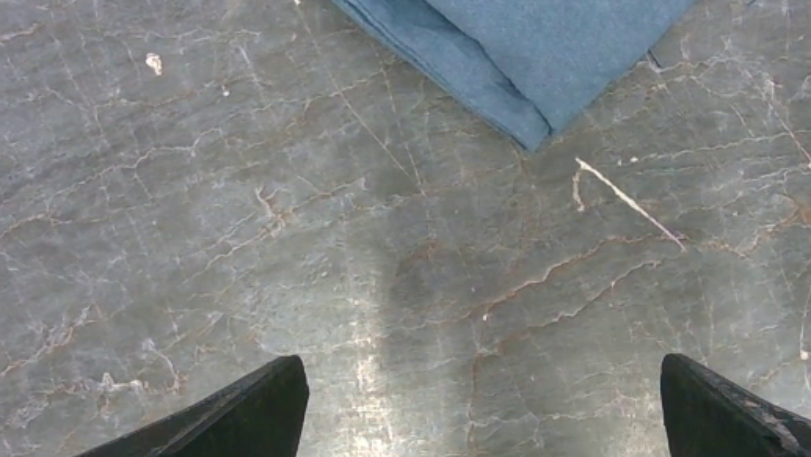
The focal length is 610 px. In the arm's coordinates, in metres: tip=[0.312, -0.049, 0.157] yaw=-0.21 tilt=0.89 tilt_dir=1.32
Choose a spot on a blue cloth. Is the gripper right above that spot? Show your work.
Blue cloth: pixel (523, 8)
Going straight down, the gripper lands at: (468, 329)
Offset right in the image ~ 0.023 m
Offset up in the image ~ 0.136 m
Image right, in the arm's axes = (cos(yaw), sin(yaw)) = (cos(-0.21), sin(-0.21)) = (0.978, -0.208)
Image up, in the arm's axes = (-sin(yaw), cos(yaw)) = (0.208, 0.978)
Move = offset right * image right + offset up * image up = 0.023 * (0.978, -0.208) + 0.136 * (0.208, 0.978) = (0.051, 0.128) m
Target = tip + move = (0.312, -0.049) + (0.051, 0.128) = (0.363, 0.079) m
Length of the move = sqrt(0.051**2 + 0.128**2) = 0.138 m
Lined up (within 0.02 m)? 0.138 >= 0.02, so no
